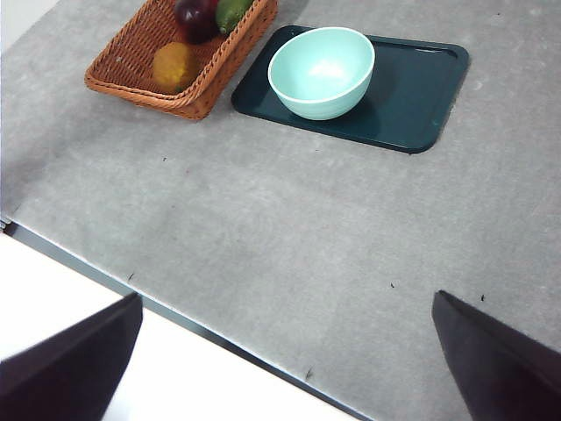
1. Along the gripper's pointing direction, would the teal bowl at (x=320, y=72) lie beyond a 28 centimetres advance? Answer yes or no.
Yes
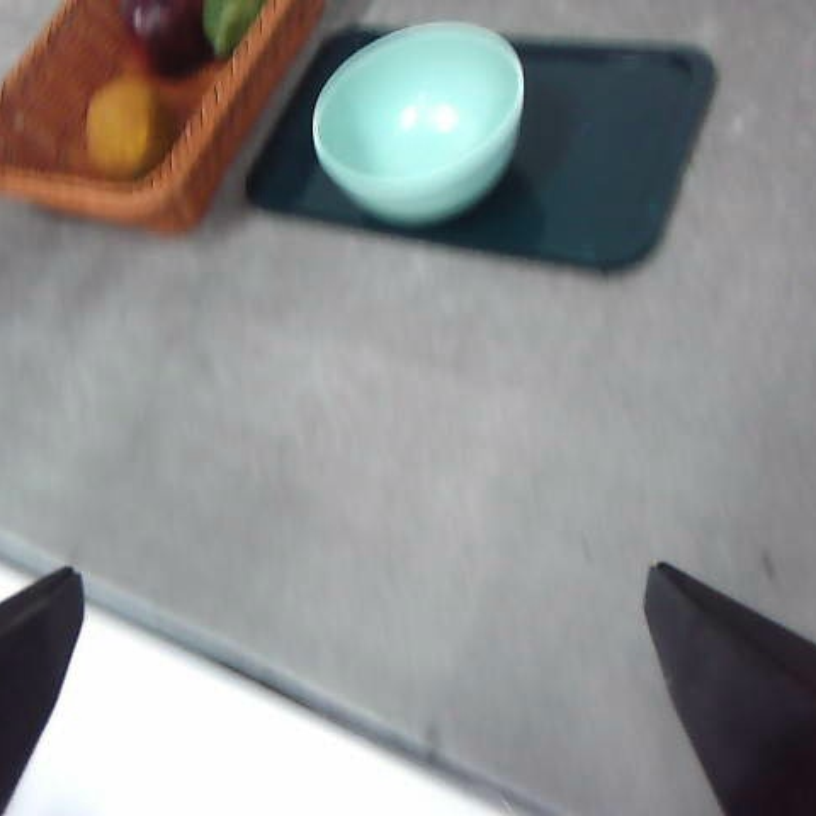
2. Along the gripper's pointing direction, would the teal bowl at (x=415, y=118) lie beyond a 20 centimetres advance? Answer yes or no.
Yes
